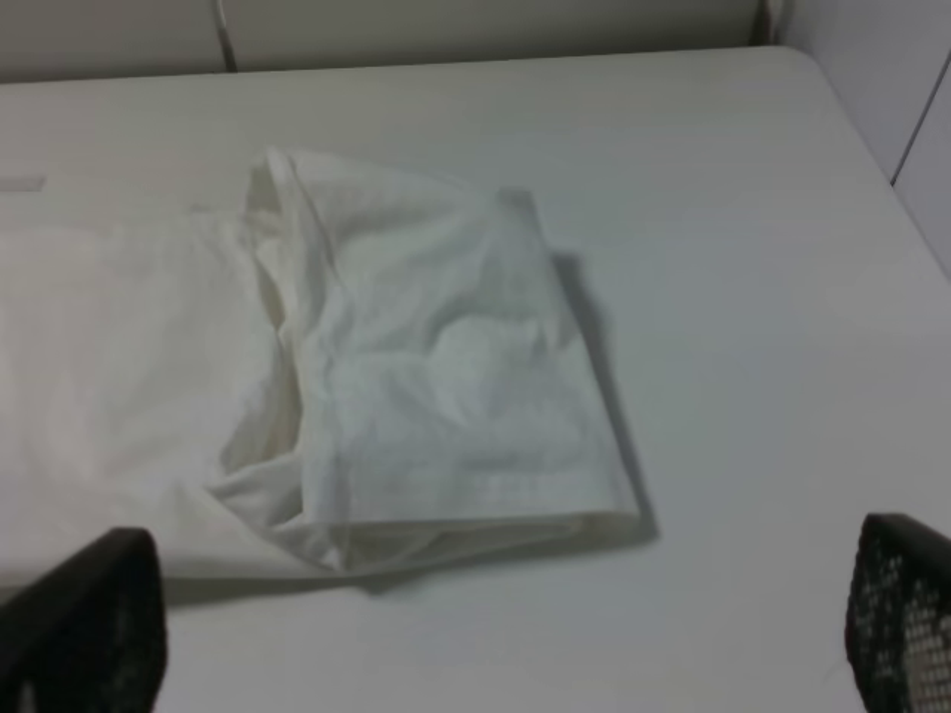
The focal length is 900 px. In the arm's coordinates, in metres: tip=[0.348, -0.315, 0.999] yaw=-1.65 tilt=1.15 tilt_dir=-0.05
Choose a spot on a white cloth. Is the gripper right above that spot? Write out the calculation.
White cloth: pixel (329, 382)
Where the gripper would land: below the image
Gap right in the image ≈ -0.077 m
Gap up in the image ≈ 0.226 m
Image right, in the arm's axes = (cos(yaw), sin(yaw)) = (cos(-1.65), sin(-1.65)) = (-0.079, -0.997)
Image up, in the arm's axes = (-sin(yaw), cos(yaw)) = (0.997, -0.079)
Move = gap right × image right + gap up × image up = -0.077 × (-0.079, -0.997) + 0.226 × (0.997, -0.079) = (0.231, 0.059) m
Goal = tip + move = (0.348, -0.315) + (0.231, 0.059) = (0.579, -0.256) m
Length of the move = √(0.231² + 0.059²) = 0.238 m
Lined up (within 0.02 m)? 0.238 ≥ 0.02, so no
